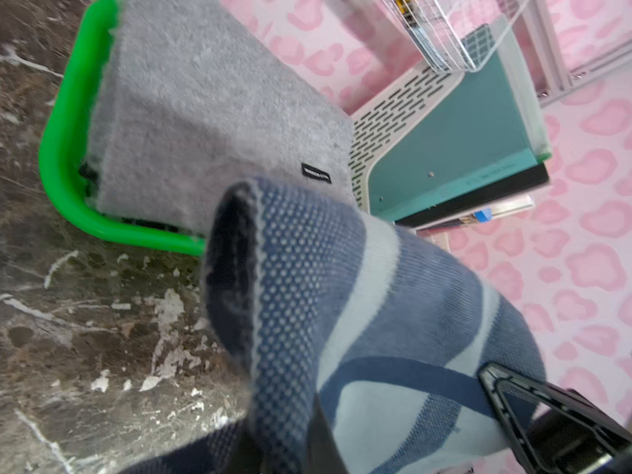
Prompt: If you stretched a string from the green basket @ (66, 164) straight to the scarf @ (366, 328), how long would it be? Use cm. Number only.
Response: 25.4

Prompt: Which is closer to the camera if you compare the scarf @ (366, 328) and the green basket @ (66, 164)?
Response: scarf

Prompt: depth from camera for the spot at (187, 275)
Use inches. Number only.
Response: 12.7

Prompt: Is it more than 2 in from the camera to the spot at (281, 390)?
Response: Yes

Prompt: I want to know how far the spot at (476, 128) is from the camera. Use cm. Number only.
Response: 39.1

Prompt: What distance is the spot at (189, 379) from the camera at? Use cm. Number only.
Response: 29.6

